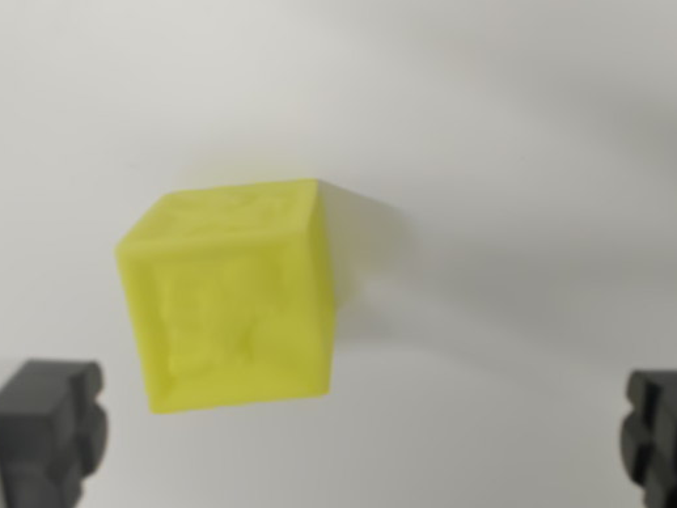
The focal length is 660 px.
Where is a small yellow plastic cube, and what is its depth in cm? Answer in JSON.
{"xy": [224, 269], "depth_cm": 19.0}
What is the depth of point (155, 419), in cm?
25.9
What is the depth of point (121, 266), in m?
0.186
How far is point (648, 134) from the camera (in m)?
0.231
